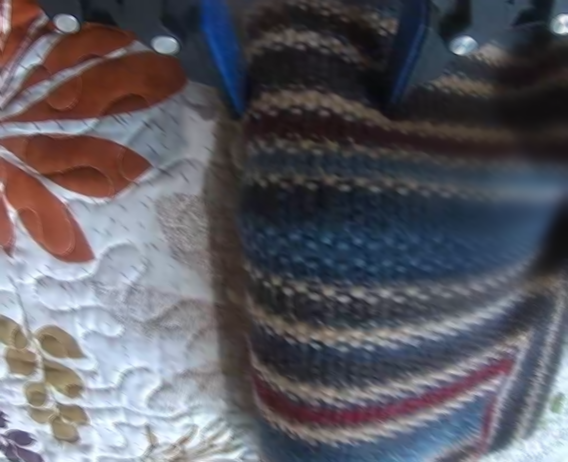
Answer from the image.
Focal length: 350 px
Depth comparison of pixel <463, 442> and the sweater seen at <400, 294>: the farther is pixel <463, 442>.
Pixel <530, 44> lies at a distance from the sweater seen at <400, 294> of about 0.135 metres.
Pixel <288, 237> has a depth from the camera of 0.107 metres.
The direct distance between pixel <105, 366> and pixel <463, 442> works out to 0.186 metres.
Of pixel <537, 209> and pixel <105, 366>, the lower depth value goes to pixel <537, 209>.
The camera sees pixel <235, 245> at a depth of 0.163 metres.
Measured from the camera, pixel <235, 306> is 0.169 metres away.
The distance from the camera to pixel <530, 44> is 0.117 metres.
